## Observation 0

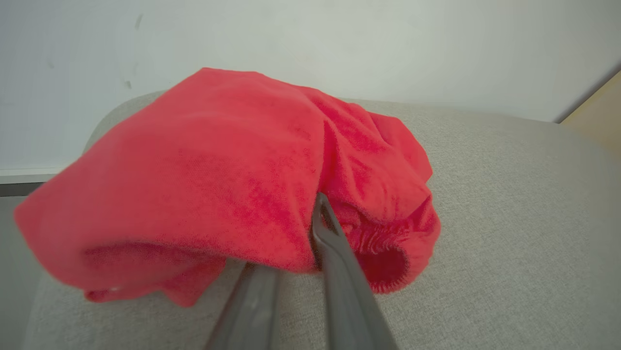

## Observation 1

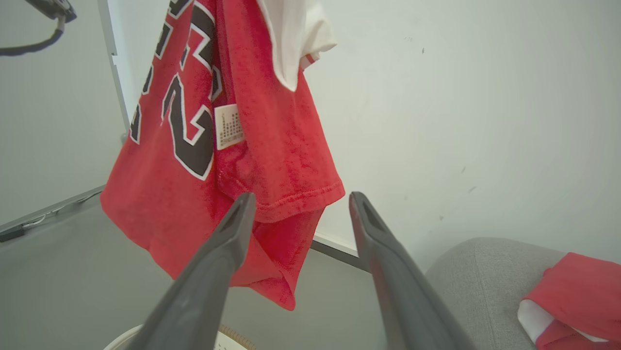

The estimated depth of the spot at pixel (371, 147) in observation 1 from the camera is 56.3 centimetres.
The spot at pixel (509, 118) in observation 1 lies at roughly 42.8 centimetres from the camera.
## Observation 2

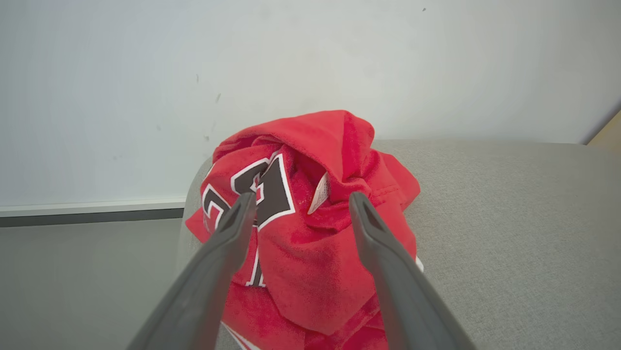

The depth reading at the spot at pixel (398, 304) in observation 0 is 11.3 centimetres.
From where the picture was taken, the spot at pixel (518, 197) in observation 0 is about 19.3 centimetres away.
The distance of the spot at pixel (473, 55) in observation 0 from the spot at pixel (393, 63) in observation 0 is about 15.3 centimetres.
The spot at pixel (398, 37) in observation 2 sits 42.0 centimetres from the camera.
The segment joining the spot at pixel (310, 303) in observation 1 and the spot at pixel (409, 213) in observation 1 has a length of 34.6 centimetres.
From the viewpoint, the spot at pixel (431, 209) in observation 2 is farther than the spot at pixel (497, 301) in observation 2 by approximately 7.2 centimetres.
